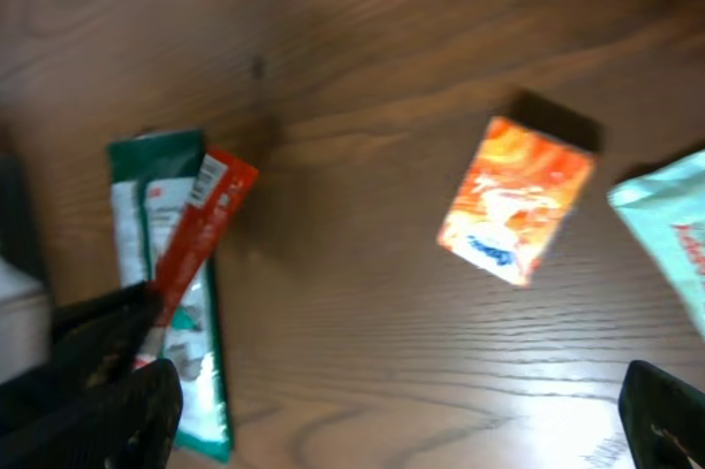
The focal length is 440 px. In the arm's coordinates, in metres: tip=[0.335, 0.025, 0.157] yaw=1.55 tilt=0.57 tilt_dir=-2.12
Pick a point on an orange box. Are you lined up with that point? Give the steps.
Orange box: at (529, 172)
Where the gripper would land: (535, 273)
Offset right in the image ≈ -0.005 m
Offset up in the image ≈ 0.051 m
Image right, in the arm's axes = (cos(yaw), sin(yaw)) = (cos(1.55), sin(1.55)) = (0.021, 1.000)
Image up, in the arm's axes = (-sin(yaw), cos(yaw)) = (-1.000, 0.021)
Move = offset right × image right + offset up × image up = -0.005 × (0.021, 1.000) + 0.051 × (-1.000, 0.021) = (-0.051, -0.004) m
Target = tip + move = (0.335, 0.025) + (-0.051, -0.004) = (0.284, 0.021) m
Length of the move = √((-0.051)² + (-0.004)²) = 0.051 m
Lined up (within 0.02 m)? 0.051 ≥ 0.02, so no
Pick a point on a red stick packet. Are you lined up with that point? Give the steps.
Red stick packet: at (228, 175)
Where the gripper would land: (535, 273)
Offset right in the image ≈ -0.186 m
Offset up in the image ≈ 0.048 m
Image right, in the arm's axes = (cos(yaw), sin(yaw)) = (cos(1.55), sin(1.55)) = (0.021, 1.000)
Image up, in the arm's axes = (-sin(yaw), cos(yaw)) = (-1.000, 0.021)
Move = offset right × image right + offset up × image up = -0.186 × (0.021, 1.000) + 0.048 × (-1.000, 0.021) = (-0.052, -0.185) m
Target = tip + move = (0.335, 0.025) + (-0.052, -0.185) = (0.283, -0.160) m
Length of the move = √((-0.052)² + (-0.185)²) = 0.192 m
Lined up (within 0.02 m)? 0.192 ≥ 0.02, so no
